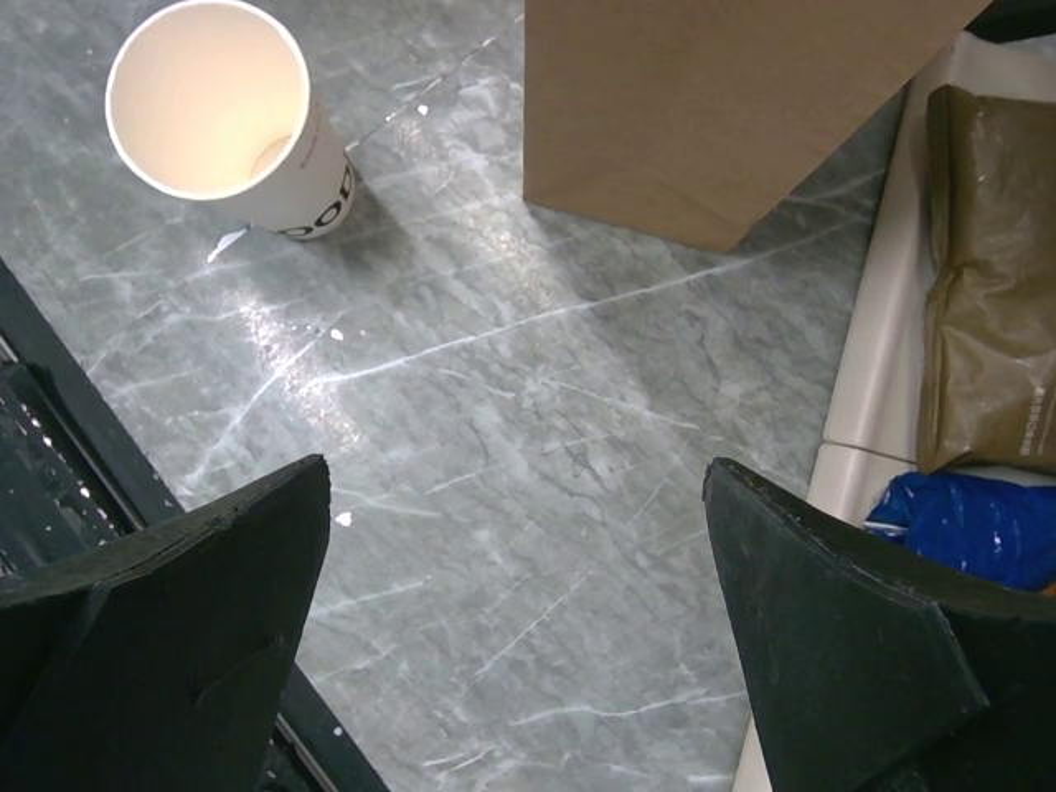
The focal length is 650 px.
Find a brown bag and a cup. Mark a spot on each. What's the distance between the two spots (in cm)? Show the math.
Brown bag: pixel (987, 403), depth ~ 30.9 cm
Cup: pixel (218, 119), depth ~ 33.1 cm
Difference across the image ~ 40.8 cm
Depth difference = 33.1 - 30.9 = 2.2 cm
Total distance = sqrt(difference across the image**2 + depth difference**2) = sqrt(40.8**2 + 2.2**2) = 40.9 cm
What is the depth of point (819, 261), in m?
0.372
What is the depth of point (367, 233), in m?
0.381
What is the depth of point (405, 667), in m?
0.368
